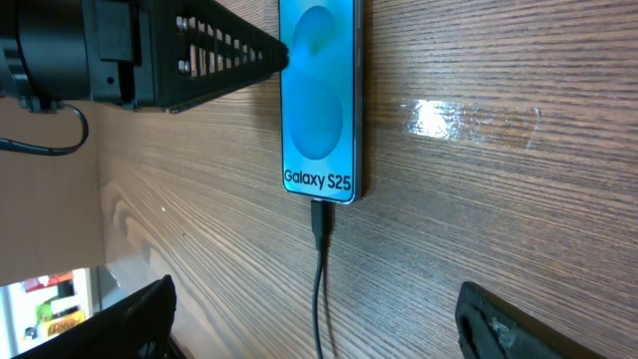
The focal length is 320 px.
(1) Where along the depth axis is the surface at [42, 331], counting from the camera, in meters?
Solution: 1.818 m
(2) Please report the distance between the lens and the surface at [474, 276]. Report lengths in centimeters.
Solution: 15.5 cm
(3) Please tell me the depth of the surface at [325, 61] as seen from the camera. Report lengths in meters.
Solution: 0.195 m
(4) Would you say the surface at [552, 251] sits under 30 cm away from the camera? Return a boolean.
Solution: true
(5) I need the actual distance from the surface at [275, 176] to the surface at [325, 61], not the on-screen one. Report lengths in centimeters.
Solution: 9.9 cm
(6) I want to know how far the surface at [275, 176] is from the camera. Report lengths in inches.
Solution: 10.1 in
